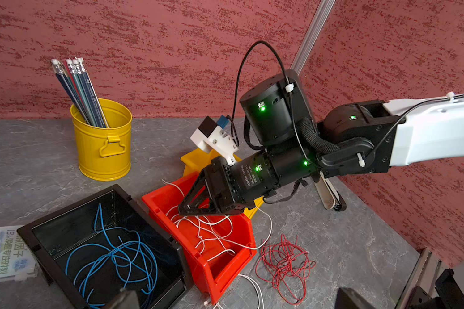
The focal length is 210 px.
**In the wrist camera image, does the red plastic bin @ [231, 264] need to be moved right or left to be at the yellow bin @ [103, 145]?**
left

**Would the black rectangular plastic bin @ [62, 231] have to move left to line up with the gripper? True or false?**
False.

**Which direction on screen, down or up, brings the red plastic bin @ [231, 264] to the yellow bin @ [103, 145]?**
up

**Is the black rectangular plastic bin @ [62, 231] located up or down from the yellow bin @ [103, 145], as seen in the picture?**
down

